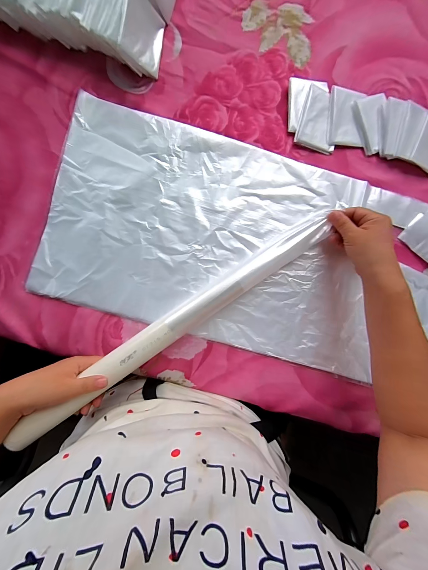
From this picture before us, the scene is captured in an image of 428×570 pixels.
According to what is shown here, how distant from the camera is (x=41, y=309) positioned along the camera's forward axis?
13.63 inches

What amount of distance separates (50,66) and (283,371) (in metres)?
0.589

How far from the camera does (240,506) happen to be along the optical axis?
0.607ft

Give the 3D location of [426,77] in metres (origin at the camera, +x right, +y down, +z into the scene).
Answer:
(0.339, -0.332, 0.363)

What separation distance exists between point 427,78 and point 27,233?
0.670 meters

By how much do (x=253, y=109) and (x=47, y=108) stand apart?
1.027 feet

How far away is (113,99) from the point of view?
344 mm

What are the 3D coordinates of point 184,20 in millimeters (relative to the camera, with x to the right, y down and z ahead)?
(-45, -406, 348)

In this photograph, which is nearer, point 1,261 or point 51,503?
point 51,503

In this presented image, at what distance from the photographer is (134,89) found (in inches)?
13.67

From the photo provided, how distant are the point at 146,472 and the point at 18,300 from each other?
30.8 cm

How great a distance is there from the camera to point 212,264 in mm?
355

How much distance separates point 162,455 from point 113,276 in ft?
0.802

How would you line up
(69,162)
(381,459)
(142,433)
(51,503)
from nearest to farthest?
(51,503) < (142,433) < (381,459) < (69,162)

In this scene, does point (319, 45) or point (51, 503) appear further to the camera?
point (319, 45)

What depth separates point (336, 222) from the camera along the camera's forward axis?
0.330 m

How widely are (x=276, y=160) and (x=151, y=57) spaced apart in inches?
9.37

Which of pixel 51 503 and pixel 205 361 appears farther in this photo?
pixel 205 361

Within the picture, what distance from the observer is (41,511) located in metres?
0.166

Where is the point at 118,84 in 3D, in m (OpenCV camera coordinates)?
(-0.145, -0.306, 0.346)

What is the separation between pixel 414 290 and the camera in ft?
1.205

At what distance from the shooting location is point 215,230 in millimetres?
353

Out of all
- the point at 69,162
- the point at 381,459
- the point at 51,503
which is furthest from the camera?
the point at 69,162
